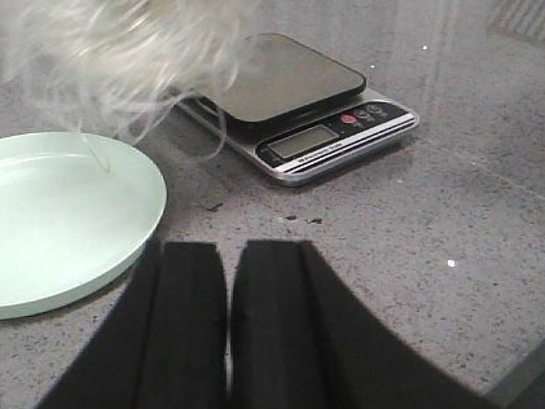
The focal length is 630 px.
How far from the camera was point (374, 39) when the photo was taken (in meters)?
0.704

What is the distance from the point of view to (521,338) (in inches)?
14.25

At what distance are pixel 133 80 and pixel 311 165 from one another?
16.2 cm

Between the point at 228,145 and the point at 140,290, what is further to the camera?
the point at 228,145

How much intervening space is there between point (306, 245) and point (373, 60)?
57.6 centimetres

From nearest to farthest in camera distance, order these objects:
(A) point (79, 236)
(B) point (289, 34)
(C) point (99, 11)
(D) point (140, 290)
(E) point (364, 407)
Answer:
(E) point (364, 407) < (D) point (140, 290) < (C) point (99, 11) < (A) point (79, 236) < (B) point (289, 34)

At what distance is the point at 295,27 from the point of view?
73.4 centimetres

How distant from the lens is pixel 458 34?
71.5 cm

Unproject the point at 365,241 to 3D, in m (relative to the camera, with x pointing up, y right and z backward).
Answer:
(-0.023, 0.060, -0.422)

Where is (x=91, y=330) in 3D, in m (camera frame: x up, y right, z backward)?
(-0.070, -0.101, -0.357)

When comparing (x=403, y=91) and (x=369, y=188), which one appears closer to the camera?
(x=369, y=188)

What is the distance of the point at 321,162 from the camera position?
464 millimetres

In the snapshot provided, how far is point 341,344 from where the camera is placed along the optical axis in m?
0.082

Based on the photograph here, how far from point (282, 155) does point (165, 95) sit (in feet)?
0.415

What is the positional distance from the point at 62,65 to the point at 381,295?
8.90 inches

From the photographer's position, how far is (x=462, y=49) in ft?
2.225

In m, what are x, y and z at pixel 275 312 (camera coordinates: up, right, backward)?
(-0.016, 0.000, -0.095)

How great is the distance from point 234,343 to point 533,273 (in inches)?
13.77

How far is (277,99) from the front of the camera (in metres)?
0.509

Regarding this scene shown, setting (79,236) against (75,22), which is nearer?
(75,22)

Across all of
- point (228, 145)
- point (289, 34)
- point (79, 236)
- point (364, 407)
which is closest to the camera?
point (364, 407)

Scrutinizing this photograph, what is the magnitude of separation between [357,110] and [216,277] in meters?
0.435

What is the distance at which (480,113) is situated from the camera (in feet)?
1.853
